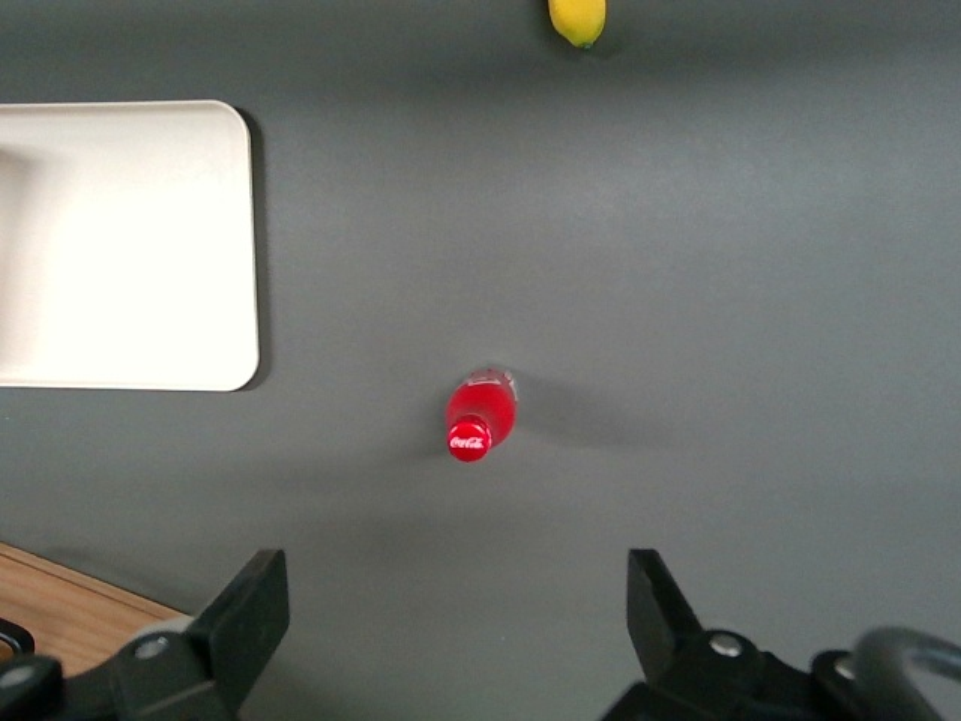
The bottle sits 259 millimeters from the gripper's fingertips.
